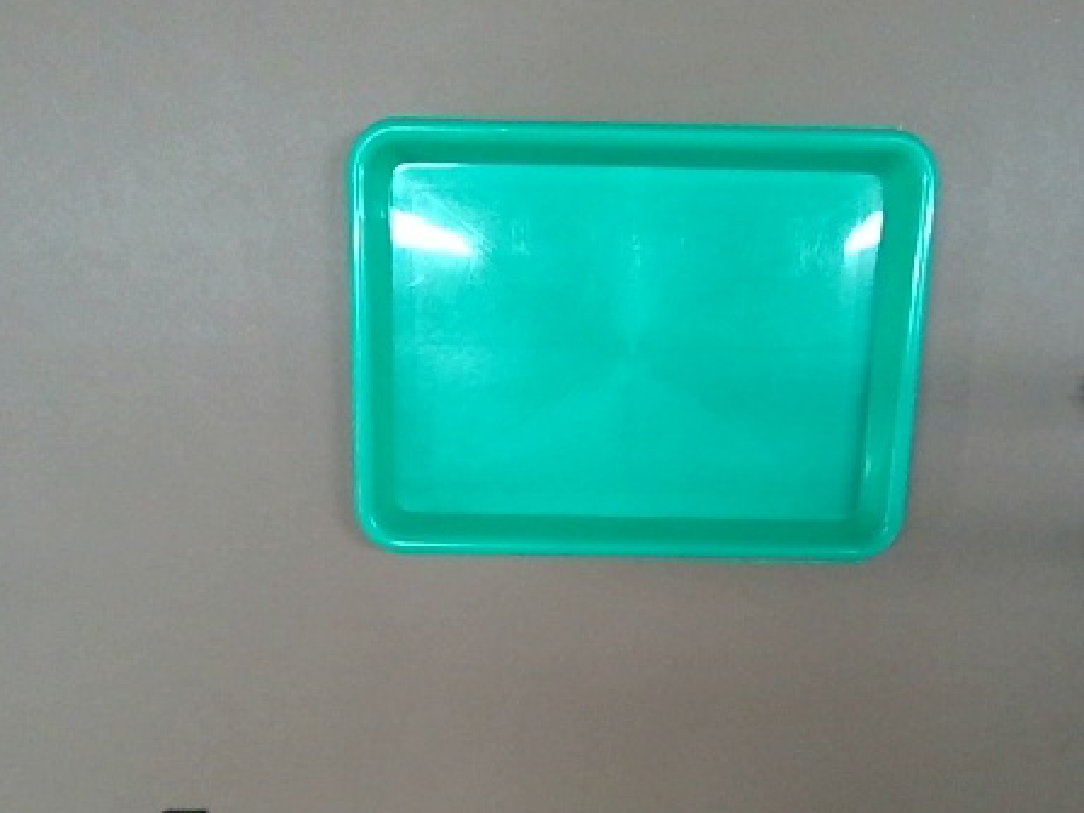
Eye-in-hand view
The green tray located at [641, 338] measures 13.2 inches across.
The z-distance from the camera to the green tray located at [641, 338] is 22.7 inches.
